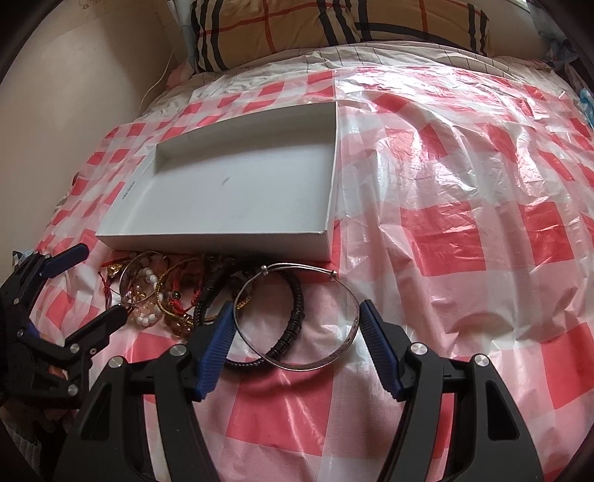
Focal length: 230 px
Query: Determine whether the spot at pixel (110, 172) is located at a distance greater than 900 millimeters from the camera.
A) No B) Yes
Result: A)
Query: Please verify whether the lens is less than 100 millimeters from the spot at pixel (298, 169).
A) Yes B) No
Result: B)
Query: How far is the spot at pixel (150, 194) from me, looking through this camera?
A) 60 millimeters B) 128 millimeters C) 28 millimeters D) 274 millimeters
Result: D)
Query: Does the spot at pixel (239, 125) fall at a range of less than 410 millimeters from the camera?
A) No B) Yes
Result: B)
